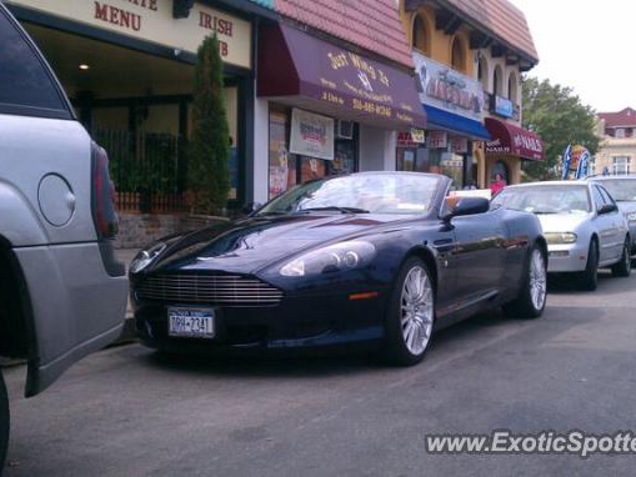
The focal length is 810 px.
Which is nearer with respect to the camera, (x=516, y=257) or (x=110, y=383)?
(x=110, y=383)

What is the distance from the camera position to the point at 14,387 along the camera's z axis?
5195mm

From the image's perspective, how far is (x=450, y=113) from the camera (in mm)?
22365

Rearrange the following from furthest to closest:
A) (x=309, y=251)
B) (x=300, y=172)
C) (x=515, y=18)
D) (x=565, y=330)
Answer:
1. (x=515, y=18)
2. (x=300, y=172)
3. (x=565, y=330)
4. (x=309, y=251)

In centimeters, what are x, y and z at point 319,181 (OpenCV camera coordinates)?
(1, -52, 732)

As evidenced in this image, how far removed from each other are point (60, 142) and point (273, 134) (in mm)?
12249

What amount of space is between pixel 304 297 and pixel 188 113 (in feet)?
35.7

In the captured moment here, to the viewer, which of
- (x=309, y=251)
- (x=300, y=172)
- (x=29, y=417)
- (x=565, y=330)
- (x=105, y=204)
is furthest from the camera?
(x=300, y=172)

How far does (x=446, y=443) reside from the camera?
397 cm

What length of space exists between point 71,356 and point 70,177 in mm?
712

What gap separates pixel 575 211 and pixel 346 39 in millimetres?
6711

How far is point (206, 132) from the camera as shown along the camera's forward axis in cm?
1236

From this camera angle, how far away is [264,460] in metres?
3.72

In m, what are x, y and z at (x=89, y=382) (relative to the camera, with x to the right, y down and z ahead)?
(-1.50, 0.95, 5.29)

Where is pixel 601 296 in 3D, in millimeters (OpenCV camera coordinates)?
(3525, 722, 9967)

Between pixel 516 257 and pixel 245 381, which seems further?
pixel 516 257

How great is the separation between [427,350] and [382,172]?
1714 mm

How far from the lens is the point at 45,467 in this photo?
3653 millimetres

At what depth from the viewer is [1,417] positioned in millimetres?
2924

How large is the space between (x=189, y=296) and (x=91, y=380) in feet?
2.84

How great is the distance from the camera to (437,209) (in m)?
6.55

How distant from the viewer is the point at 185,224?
12.7m
